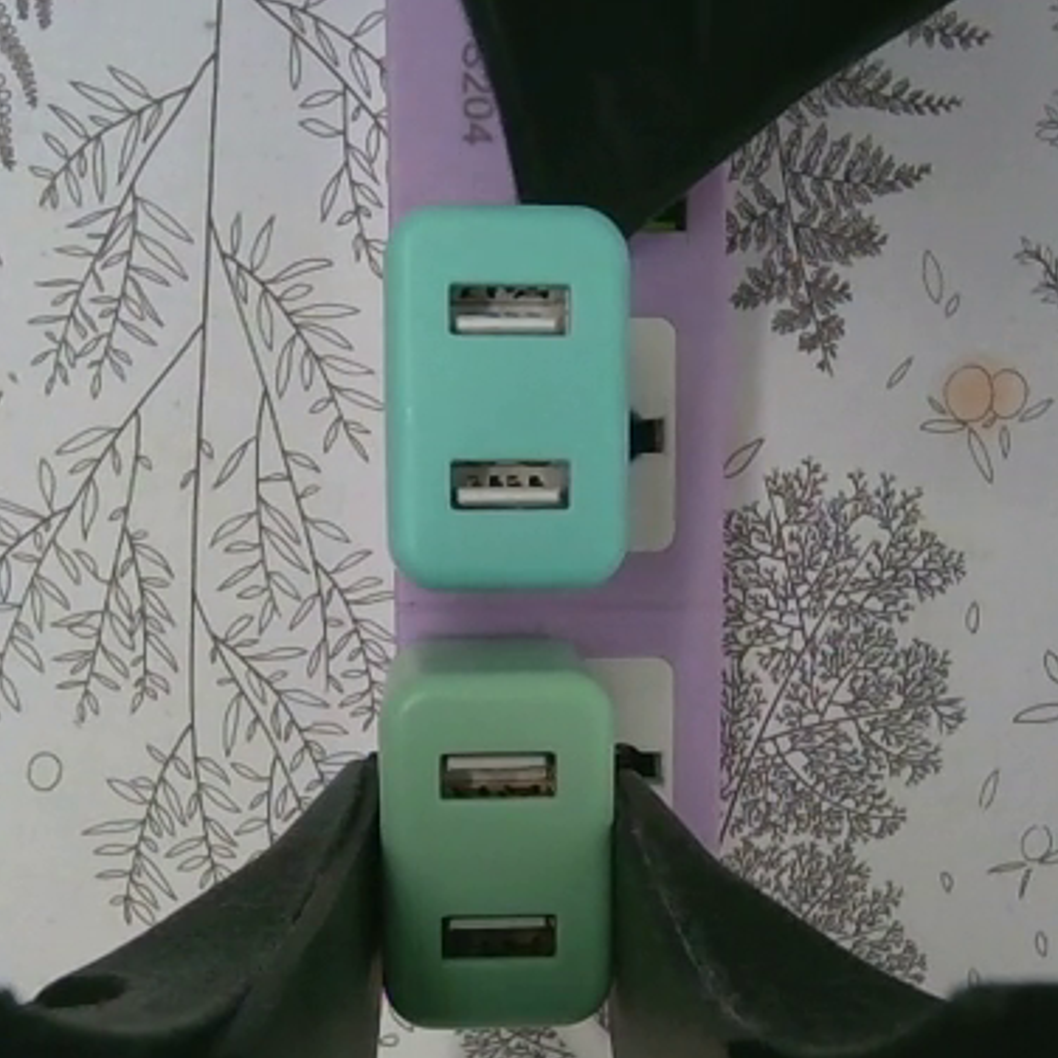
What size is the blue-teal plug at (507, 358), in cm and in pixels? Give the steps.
True size: about 4.0 cm
Endpoints: (507, 206), (507, 589)
Size in the image = 589 - 206 = 383 px
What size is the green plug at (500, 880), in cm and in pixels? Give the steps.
True size: about 4.3 cm
Endpoints: (492, 646), (505, 1026)
Size in the image = sqrt((505 - 492)^2 + (1026 - 646)^2) = 380 px
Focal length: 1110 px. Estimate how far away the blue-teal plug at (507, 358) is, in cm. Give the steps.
Distance = focal length * true size / size in the image = 1110 * 4.0 / 383 = 11.6 cm
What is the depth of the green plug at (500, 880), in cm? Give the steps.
Distance = focal length * true size / size in the image = 1110 * 4.3 / 380 = 12.6 cm
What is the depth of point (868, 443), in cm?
20.0
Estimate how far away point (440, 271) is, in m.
0.12
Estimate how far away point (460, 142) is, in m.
0.15
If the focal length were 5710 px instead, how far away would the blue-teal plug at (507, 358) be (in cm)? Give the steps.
Distance = focal length * true size / size in the image = 5710 * 4.0 / 383 = 59.6 cm
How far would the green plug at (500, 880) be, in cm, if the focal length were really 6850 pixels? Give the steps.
Distance = focal length * true size / size in the image = 6850 * 4.3 / 380 = 77.5 cm
